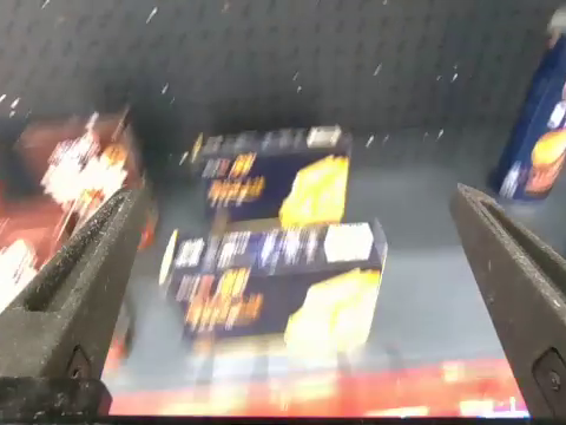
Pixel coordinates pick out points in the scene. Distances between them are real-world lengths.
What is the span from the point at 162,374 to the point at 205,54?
0.326m

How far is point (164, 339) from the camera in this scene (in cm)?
34.4

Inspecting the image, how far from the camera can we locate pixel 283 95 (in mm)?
462

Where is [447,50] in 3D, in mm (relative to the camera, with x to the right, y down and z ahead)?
(189, -186, 451)

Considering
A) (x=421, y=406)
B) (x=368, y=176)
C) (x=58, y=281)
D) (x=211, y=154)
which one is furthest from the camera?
(x=368, y=176)

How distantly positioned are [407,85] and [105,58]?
350 mm

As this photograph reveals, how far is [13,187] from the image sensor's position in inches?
17.91

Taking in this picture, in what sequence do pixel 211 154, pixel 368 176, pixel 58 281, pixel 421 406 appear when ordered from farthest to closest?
pixel 368 176
pixel 211 154
pixel 421 406
pixel 58 281

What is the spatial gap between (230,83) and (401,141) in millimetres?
238

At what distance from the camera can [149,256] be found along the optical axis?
16.65 inches

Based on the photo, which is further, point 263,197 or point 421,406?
point 263,197

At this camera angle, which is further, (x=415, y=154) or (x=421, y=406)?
(x=415, y=154)

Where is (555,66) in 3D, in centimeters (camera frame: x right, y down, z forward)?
(26.4, -14.1, 38.2)

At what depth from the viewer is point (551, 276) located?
0.284 feet

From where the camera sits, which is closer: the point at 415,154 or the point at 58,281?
the point at 58,281

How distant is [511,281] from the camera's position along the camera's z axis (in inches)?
3.58

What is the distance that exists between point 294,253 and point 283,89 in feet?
0.806

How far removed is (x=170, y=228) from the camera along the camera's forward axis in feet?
1.493

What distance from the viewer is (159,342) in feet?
1.117

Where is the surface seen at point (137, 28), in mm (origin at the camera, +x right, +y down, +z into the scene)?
(-153, -192, 399)

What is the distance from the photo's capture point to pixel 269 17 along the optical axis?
40.4 centimetres

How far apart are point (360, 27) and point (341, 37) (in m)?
0.022

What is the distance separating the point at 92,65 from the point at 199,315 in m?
0.307
